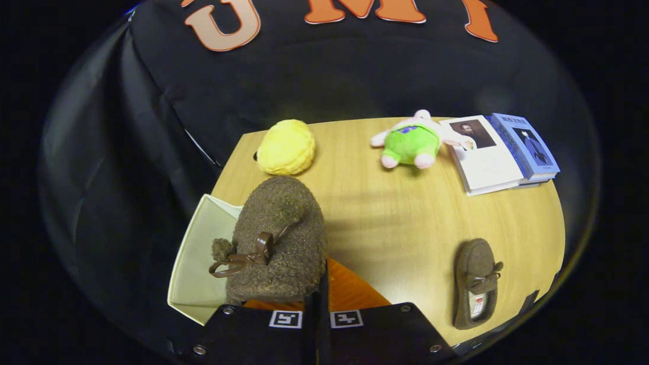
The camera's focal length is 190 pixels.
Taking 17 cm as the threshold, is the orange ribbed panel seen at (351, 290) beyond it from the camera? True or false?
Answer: false
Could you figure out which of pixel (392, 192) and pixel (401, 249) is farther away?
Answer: I think pixel (392, 192).
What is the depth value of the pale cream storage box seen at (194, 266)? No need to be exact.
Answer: Its depth is about 24 cm.
